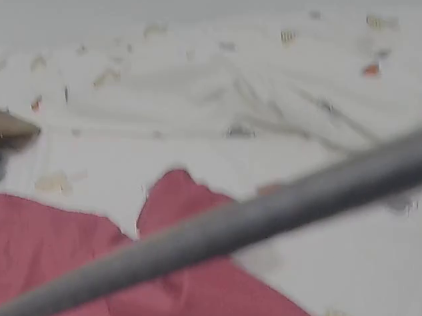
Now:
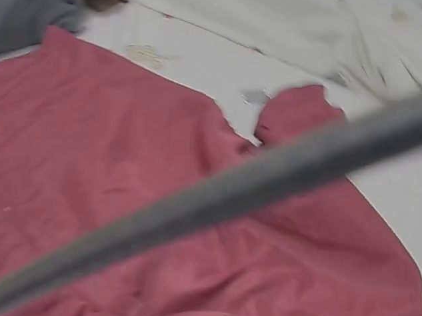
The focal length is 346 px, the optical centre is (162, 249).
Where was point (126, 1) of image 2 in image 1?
[39, 131]
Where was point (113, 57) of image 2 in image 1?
[20, 201]
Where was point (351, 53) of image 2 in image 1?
[242, 101]
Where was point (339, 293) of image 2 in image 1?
out of view
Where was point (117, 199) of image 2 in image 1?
out of view
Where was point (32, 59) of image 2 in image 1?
out of view
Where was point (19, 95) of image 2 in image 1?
out of view
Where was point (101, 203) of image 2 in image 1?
out of view
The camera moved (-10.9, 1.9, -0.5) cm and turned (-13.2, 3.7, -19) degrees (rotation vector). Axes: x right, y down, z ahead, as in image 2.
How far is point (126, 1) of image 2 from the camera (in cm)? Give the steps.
Match in image 1: (39, 131)
Lens distortion: too large to triangulate
Depth ≈ 57.9 cm
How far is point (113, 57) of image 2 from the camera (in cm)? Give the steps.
Match in image 1: (20, 201)
Lens distortion: too large to triangulate
Depth ≈ 41.2 cm
